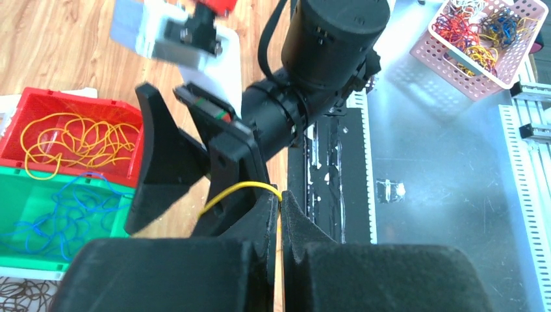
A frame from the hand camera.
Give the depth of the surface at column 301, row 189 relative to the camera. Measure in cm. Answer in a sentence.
The surface at column 301, row 189 sits 51.9 cm from the camera.

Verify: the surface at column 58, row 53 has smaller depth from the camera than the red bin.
Nope

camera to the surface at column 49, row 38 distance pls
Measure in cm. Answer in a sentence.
Relative to the camera, the surface at column 49, row 38 sits at a depth of 51.1 cm.

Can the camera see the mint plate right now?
Nope

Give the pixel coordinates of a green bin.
column 19, row 195

